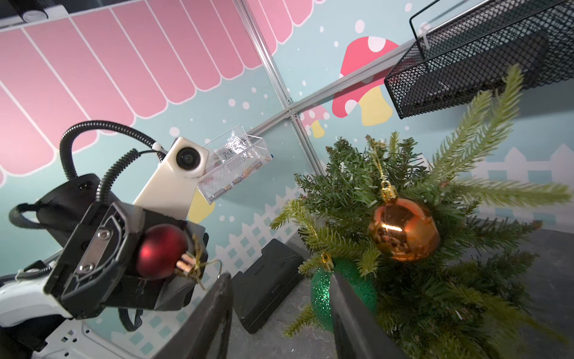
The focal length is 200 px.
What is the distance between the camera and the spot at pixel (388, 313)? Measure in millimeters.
214

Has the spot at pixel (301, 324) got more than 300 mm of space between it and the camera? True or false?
False

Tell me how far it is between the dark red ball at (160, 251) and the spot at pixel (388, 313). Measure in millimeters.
230

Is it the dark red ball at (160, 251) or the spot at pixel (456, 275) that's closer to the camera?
dark red ball at (160, 251)

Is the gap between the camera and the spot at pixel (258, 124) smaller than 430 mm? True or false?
False

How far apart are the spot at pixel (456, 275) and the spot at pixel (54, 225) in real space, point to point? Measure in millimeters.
408

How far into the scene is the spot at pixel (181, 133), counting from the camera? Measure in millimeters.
701

